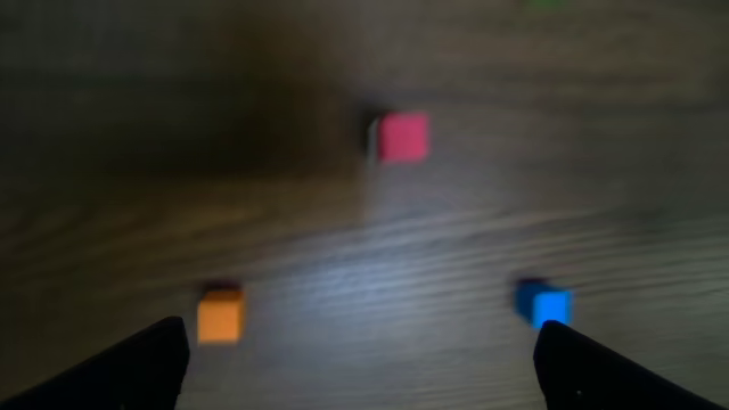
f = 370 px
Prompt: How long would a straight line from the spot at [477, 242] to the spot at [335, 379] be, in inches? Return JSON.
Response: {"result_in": 6.1}

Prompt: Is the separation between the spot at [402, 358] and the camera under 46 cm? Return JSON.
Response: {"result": true}

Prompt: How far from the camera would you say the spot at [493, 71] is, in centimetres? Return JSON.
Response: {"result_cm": 28.4}

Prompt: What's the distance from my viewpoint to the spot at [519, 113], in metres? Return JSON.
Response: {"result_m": 0.289}

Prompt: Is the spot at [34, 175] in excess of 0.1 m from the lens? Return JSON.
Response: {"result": true}

